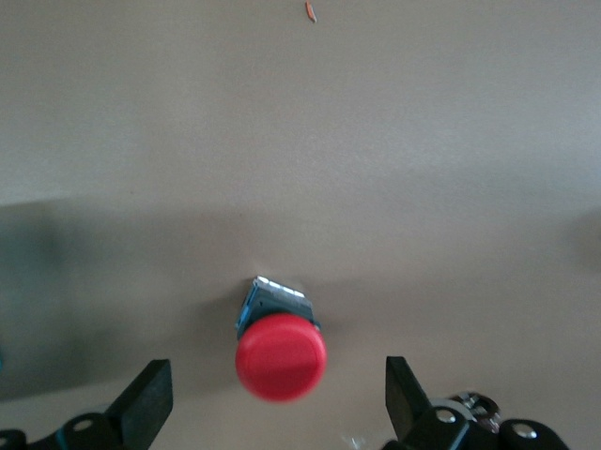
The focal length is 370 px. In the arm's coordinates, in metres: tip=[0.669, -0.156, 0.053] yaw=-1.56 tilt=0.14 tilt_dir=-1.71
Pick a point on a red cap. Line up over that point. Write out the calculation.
Red cap: at (281, 356)
Spot straight below the gripper: (280, 366)
Error right in the image ~ -0.001 m
Error up in the image ~ 0.008 m
Image right, in the arm's axes = (cos(yaw), sin(yaw)) = (cos(-1.56), sin(-1.56)) = (0.011, -1.000)
Image up, in the arm's axes = (-sin(yaw), cos(yaw)) = (1.000, 0.011)
Move = error right * image right + error up * image up = -0.001 * (0.011, -1.000) + 0.008 * (1.000, 0.011) = (0.008, 0.001) m
New position = tip + move = (0.669, -0.156) + (0.008, 0.001) = (0.677, -0.155) m
Length of the move = sqrt(0.008**2 + 0.001**2) = 0.008 m
Lined up before the move (within 0.02 m)? 0.008 < 0.02, so yes
